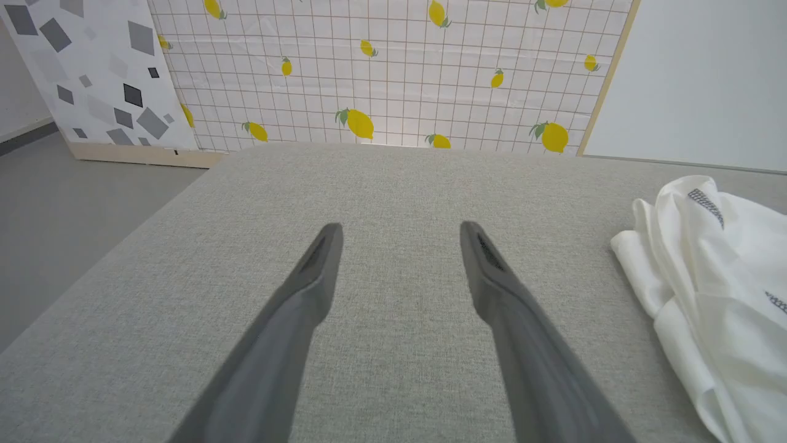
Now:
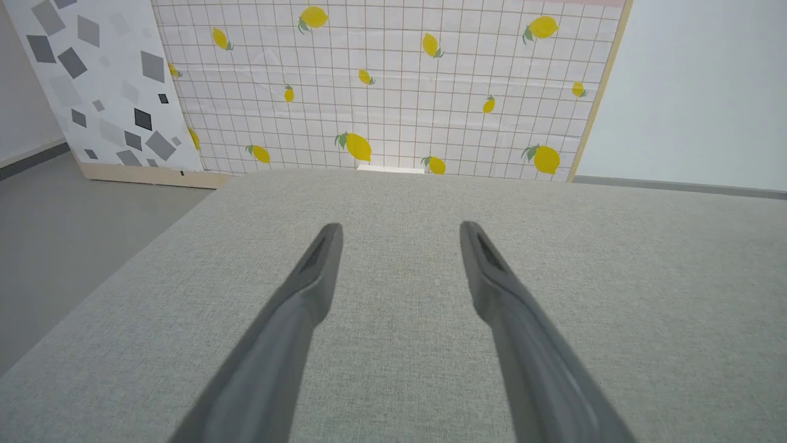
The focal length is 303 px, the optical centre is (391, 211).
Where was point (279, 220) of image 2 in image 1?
[286, 195]
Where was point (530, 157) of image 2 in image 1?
[538, 135]
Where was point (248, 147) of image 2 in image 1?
[245, 125]
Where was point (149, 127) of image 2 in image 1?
[139, 103]
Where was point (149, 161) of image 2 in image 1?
[141, 140]
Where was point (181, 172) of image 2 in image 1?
[174, 151]
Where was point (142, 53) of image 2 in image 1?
[130, 23]
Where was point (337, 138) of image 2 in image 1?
[337, 114]
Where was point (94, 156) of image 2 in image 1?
[84, 135]
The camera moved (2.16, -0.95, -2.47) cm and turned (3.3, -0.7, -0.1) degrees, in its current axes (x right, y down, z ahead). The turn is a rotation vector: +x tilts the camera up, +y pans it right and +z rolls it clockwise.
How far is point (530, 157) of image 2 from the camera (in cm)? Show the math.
Same point in image 1: (538, 135)
Lens distortion: small
Without the rotation = (538, 135) rotated by (-3.3, 0.7, 0.1) degrees = (541, 153)
Disparity in x = 541 − 530 = 11 px
Pixels from centre = 541 − 391 = 150 px
Depth = (focal length × move right − pixels from centre × move ahead) / disparity = (303 × 2.16 − 150 × (-2.47)) / 11 = (654.48 − (-370.5)) / 11 = 1024.98 / 11 = 93.2 cm
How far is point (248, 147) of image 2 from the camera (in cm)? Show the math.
Same point in image 1: (245, 125)
Lens distortion: small
Without the rotation = (245, 125) rotated by (-3.3, 0.7, 0.1) degrees = (252, 144)
Disparity in x = 252 − 248 = 4 px, too small to triangulate
Depth ≈ 100.6 cm
